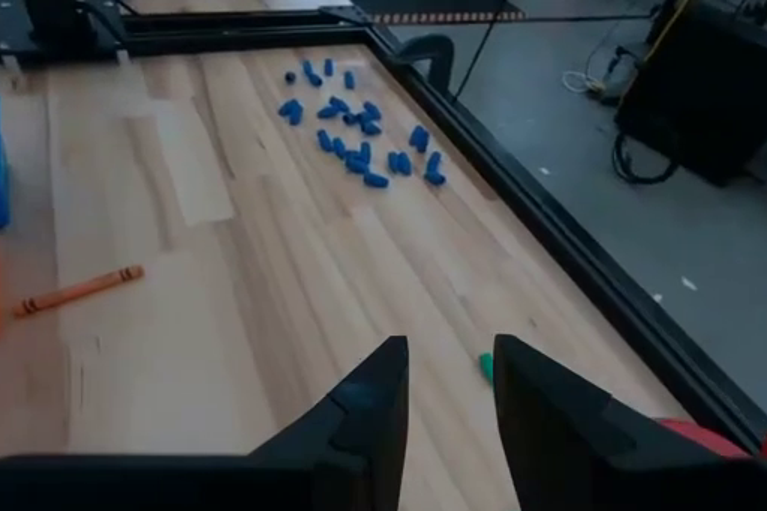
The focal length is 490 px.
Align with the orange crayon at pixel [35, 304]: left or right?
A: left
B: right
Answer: A
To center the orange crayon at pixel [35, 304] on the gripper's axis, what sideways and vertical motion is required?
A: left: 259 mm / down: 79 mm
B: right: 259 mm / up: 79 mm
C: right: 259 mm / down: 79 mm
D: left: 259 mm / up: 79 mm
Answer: A
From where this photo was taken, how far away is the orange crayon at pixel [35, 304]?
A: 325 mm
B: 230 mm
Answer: A
